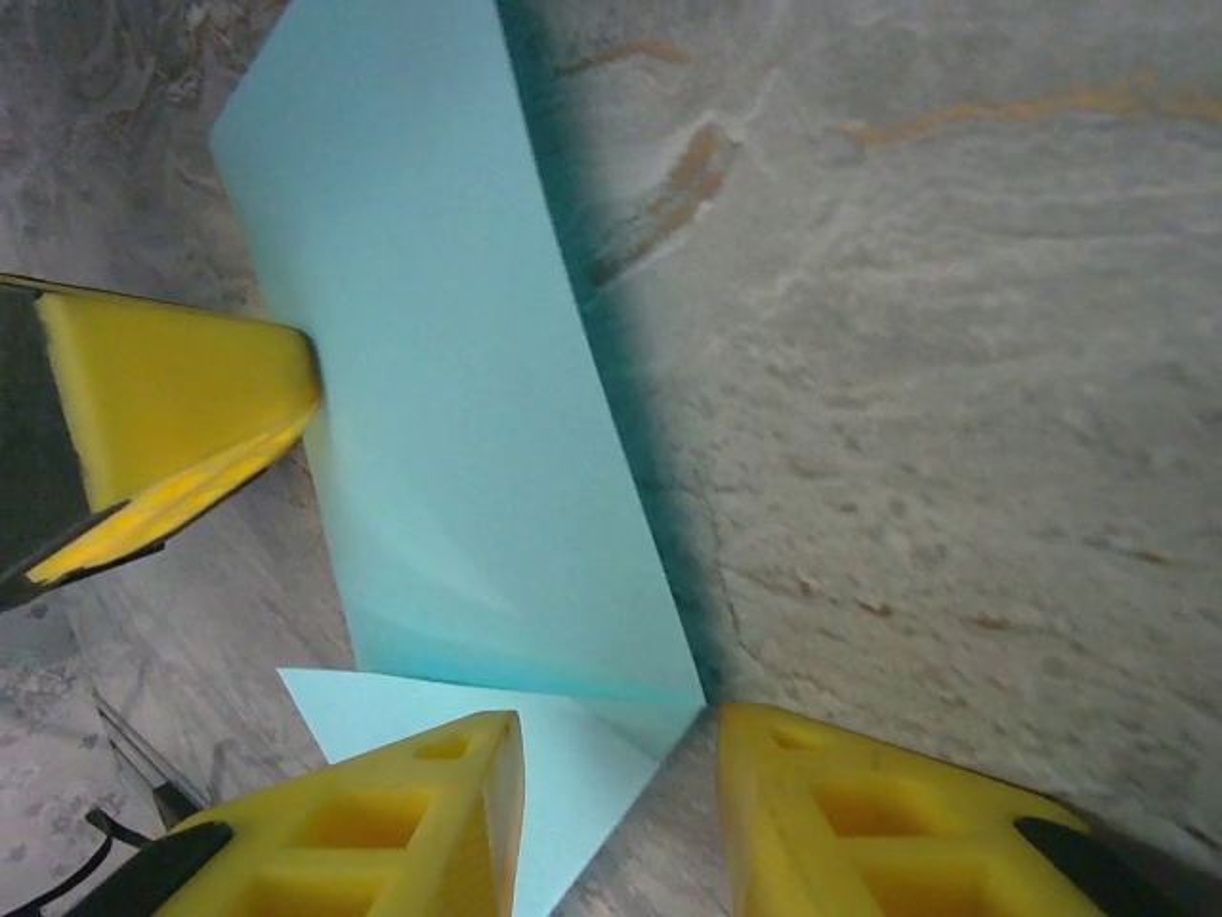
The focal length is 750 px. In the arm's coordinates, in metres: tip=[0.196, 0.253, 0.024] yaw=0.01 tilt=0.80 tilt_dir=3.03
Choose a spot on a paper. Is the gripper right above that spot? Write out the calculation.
Paper: pixel (493, 554)
Spot straight below the gripper: (663, 712)
Offset right in the picture ≈ -0.034 m
Offset up in the picture ≈ 0.011 m
Picture right, in the arm's axes = (cos(yaw), sin(yaw)) = (cos(0.01), sin(0.01)) = (1.000, 0.010)
Picture up, in the arm's axes = (-sin(yaw), cos(yaw)) = (-0.010, 1.000)
Move = offset right × picture right + offset up × picture up = -0.034 × (1.000, 0.010) + 0.011 × (-0.010, 1.000) = (-0.034, 0.011) m
Goal = tip + move = (0.196, 0.253) + (-0.034, 0.011) = (0.162, 0.264) m
Distance to move = √((-0.034)² + 0.011²) = 0.036 m
Lined up (within 0.02 m)? 0.036 ≥ 0.02, so no
